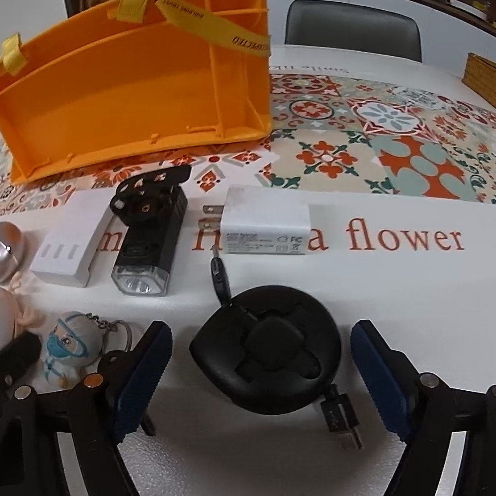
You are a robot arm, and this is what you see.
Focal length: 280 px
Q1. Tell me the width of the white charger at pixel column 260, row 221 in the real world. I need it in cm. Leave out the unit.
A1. 3.7

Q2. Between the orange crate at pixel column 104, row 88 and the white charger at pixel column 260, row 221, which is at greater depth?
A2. orange crate

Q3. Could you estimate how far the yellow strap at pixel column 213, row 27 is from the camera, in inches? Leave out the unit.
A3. 5.0

